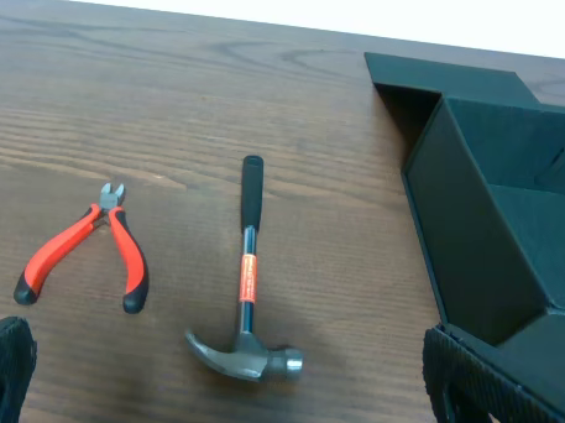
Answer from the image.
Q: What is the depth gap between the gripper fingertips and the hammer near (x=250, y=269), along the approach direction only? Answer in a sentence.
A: The approach-axis offset between the TCP and the hammer near (x=250, y=269) is 0.142 meters.
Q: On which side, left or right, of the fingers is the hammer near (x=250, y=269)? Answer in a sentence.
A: To reach the hammer near (x=250, y=269), the hand has to go right.
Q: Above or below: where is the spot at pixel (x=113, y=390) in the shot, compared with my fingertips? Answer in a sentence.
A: The spot at pixel (x=113, y=390) appears below the fingertips in the shot.
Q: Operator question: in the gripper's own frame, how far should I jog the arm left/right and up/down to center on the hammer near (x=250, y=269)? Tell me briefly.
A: The gripper should go 0.013 meters right and 0.081 meters down.
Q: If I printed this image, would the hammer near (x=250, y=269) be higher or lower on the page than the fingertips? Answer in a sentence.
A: In the image, the hammer near (x=250, y=269) appears higher than the fingertips.
